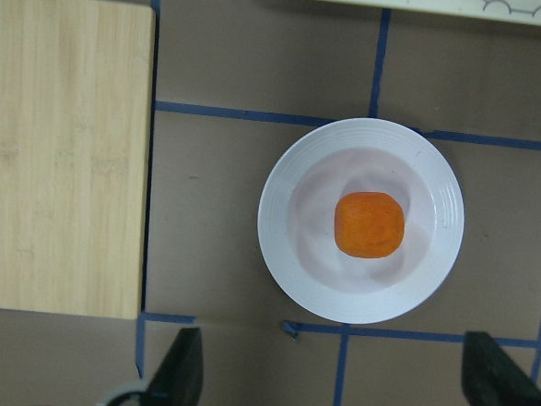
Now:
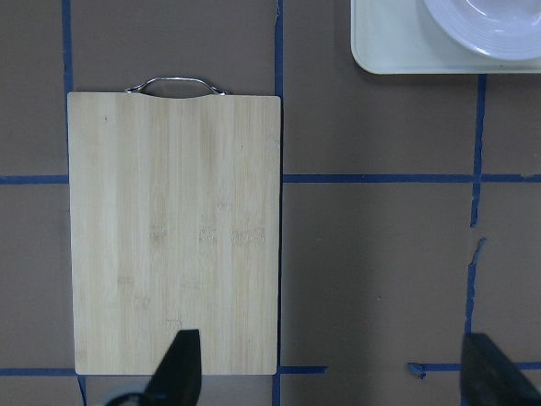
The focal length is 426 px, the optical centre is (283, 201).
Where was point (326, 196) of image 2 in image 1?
[203, 130]
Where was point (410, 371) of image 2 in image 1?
[284, 329]
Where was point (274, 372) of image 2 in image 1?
[134, 317]
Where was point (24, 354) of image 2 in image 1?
out of view
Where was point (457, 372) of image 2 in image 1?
[334, 335]
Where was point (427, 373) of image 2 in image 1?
[301, 333]
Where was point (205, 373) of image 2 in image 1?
[58, 311]
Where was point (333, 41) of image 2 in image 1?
out of view
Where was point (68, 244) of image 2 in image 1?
out of view
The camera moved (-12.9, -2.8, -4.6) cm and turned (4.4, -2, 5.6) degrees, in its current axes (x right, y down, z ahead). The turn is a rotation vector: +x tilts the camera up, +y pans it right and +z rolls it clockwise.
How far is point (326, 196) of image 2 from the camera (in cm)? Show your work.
Same point in image 1: (203, 130)
Lens distortion: small
Corrected for the turn = (203, 130) rotated by (-4.4, 2, -5.6) degrees = (214, 171)
Parallax in x = 214 - 326 = -112 px
Pixels from centre = 214 - 283 = -69 px
Depth = (focal length * move right - pixels from centre * move ahead) / parallax = (426 * (-12.9) - (-69) * (-4.6)) / (-112) = (-5495.4 - 317.4) / (-112) = -5812.8 / (-112) = 51.9 cm
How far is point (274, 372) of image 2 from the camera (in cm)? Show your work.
Same point in image 1: (134, 317)
Lens distortion: small
Corrected for the turn = (134, 317) rotated by (-4.4, 2, -5.6) degrees = (161, 365)
Parallax in x = 161 - 274 = -113 px
Pixels from centre = 161 - 283 = -122 px
Depth = (focal length * move right - pixels from centre * move ahead) / parallax = (426 * (-12.9) - (-122) * (-4.6)) / (-113) = (-5495.4 - 561.2) / (-113) = -6056.6 / (-113) = 53.6 cm
